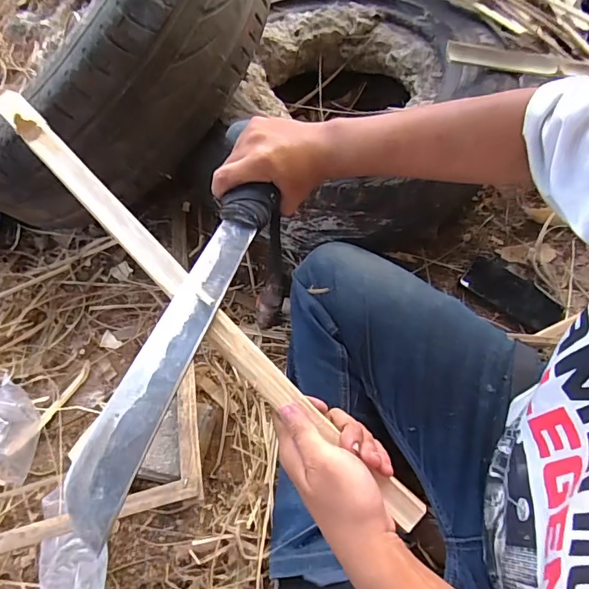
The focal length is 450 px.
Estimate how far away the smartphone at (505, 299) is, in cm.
73.1
